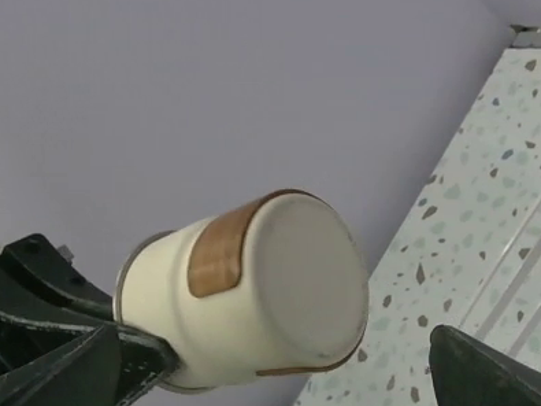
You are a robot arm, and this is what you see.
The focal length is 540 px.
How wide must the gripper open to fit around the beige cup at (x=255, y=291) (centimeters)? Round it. Something like 8 cm.
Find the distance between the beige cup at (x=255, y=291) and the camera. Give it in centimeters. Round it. The depth is 18 cm.
